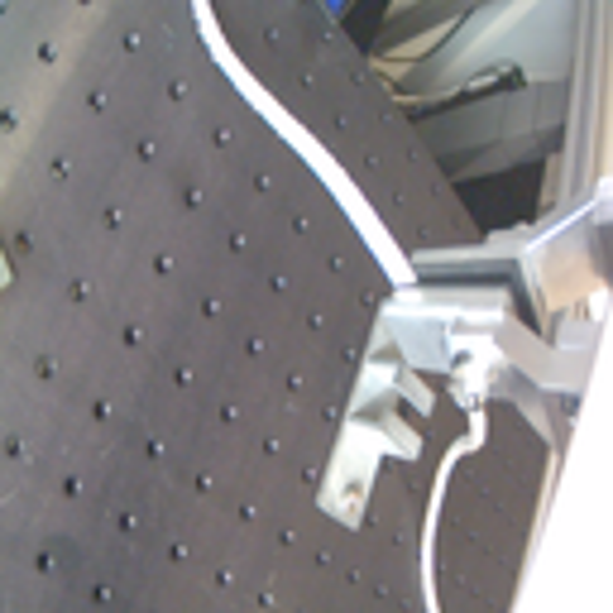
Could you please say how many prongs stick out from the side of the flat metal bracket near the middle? There are two prongs.
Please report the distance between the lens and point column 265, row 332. ~23.0 cm
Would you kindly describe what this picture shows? A metal fixture with white cables or tubes sits over a dark surface covered in a regular grid of small holes.
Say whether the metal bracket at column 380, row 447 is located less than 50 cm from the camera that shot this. Yes
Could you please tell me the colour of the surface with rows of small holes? Dark grey
